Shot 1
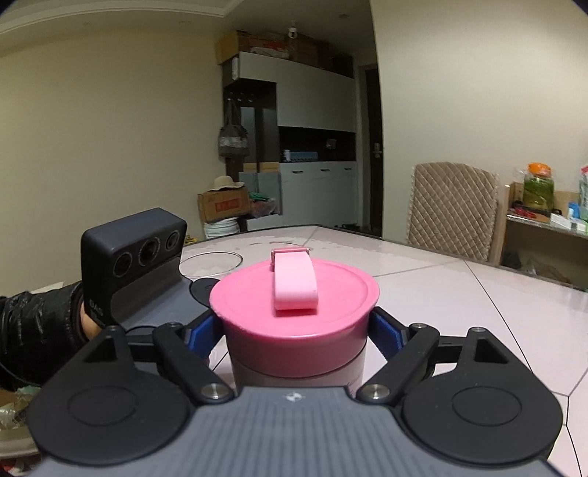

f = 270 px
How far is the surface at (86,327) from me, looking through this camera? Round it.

~18 centimeters

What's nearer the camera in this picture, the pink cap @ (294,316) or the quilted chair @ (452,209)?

The pink cap

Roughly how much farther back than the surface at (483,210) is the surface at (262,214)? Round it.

~152 centimeters

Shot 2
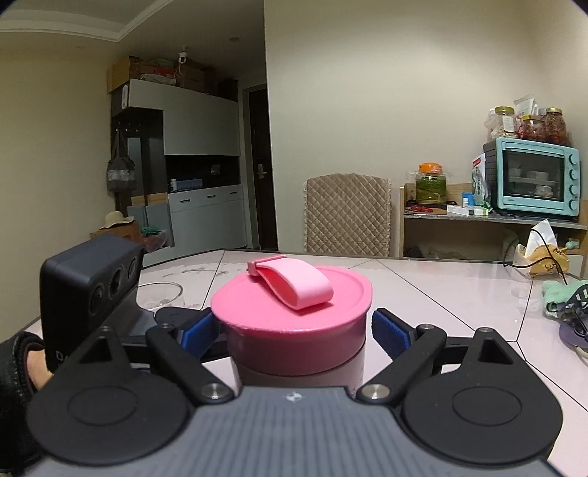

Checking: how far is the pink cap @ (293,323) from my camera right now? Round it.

~11 centimeters

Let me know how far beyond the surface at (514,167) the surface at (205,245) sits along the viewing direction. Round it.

~192 centimeters

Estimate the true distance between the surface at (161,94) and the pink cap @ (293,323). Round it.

~266 centimeters

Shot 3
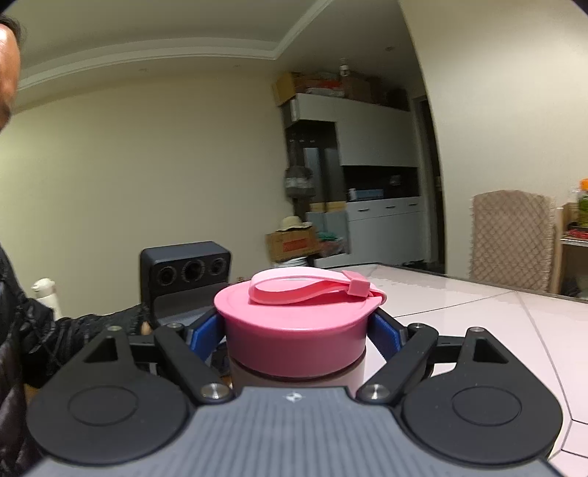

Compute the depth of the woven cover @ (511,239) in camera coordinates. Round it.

~89 centimeters

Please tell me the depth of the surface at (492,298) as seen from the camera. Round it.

~44 centimeters

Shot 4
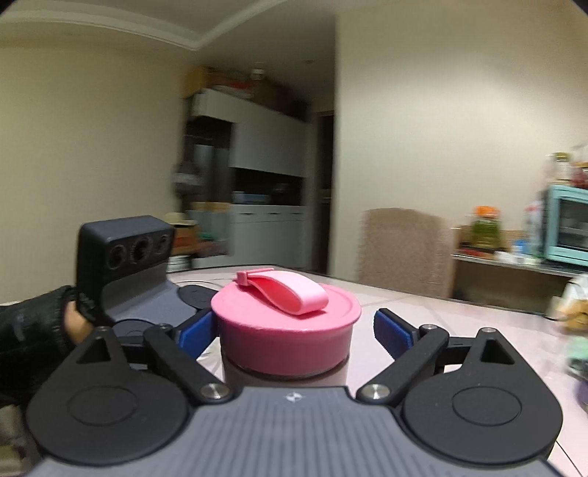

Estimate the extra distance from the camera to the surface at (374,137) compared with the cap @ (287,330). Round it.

~129 centimeters

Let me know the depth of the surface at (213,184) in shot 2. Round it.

~304 centimeters

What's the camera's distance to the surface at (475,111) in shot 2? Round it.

~99 centimeters

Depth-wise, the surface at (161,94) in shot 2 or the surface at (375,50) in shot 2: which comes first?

The surface at (375,50) in shot 2

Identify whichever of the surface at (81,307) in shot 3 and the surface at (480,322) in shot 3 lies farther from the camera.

The surface at (81,307) in shot 3

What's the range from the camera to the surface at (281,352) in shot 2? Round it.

~11 centimeters

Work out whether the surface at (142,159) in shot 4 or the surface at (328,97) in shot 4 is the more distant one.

The surface at (328,97) in shot 4

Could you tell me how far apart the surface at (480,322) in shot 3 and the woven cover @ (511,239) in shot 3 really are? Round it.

~81 centimeters

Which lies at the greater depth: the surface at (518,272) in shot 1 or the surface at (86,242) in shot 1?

The surface at (518,272) in shot 1

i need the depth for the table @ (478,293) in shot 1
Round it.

~38 centimeters

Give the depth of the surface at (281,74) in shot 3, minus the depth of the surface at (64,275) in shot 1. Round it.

77 centimeters

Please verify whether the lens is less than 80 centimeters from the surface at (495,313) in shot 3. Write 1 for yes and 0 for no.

1

